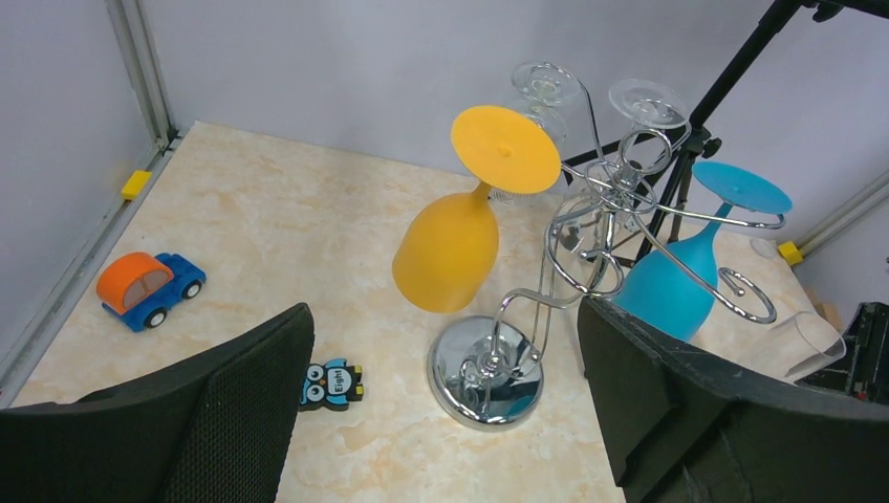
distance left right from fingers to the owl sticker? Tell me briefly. Roughly 5.1 in left.
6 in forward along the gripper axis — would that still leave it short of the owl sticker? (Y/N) N.
